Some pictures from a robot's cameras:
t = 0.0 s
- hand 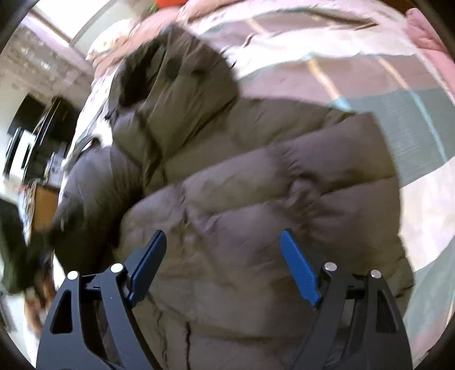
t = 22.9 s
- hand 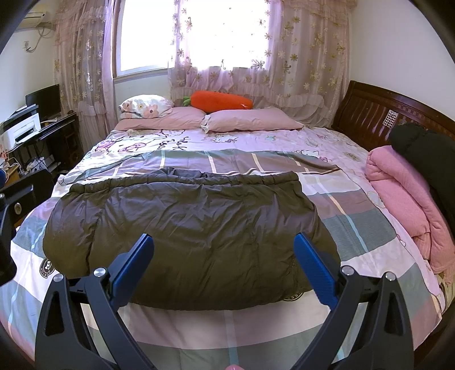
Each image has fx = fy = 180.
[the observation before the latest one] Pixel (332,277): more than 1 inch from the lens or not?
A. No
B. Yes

B

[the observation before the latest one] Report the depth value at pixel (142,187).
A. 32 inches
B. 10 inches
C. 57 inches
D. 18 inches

B

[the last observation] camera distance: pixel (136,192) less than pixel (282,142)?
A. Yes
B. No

A

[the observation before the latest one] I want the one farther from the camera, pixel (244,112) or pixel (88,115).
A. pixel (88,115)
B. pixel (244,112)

A

